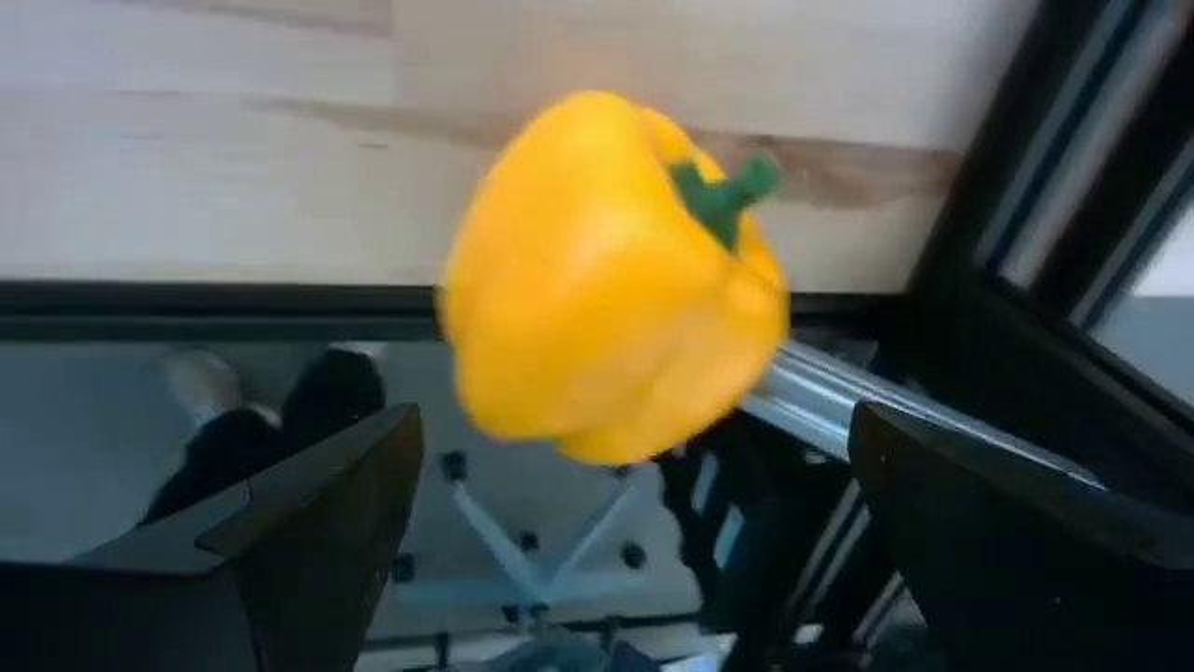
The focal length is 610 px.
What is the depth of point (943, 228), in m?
0.221
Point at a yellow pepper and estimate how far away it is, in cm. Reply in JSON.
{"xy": [616, 280], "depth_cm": 13.1}
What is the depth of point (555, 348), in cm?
14.0
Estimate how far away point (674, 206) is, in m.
0.133
